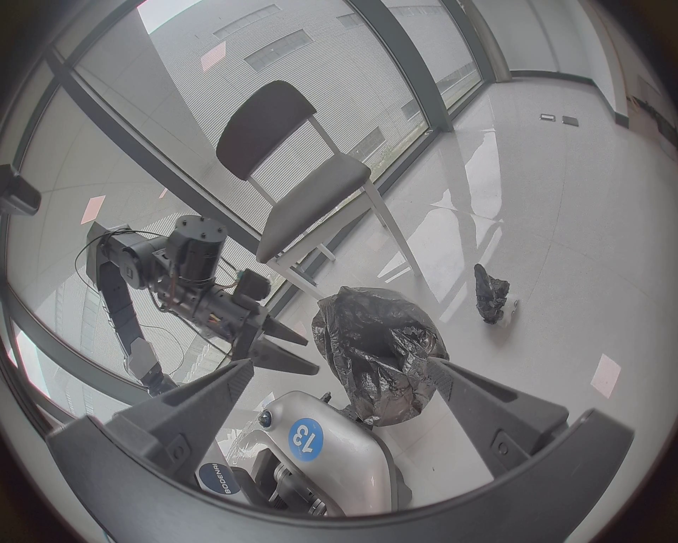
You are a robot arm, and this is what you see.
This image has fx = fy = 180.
For this photo, is the point at 169,249 or the point at 423,136 closer to the camera? Format: JSON

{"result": "point at 169,249"}

Tell me which of the point at 364,117 and the point at 406,169 is more distant from the lens. Format: JSON

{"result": "point at 406,169"}

which is nearer, the point at 185,264 or the point at 320,319
Format: JSON

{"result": "point at 185,264"}

Give me the depth of the point at 442,299. I need it in millimeters. Format: JSON

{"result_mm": 546}

Measure the point at 423,136 to the point at 185,264, straight line. I need it in millimeters. Format: JSON

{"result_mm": 1526}

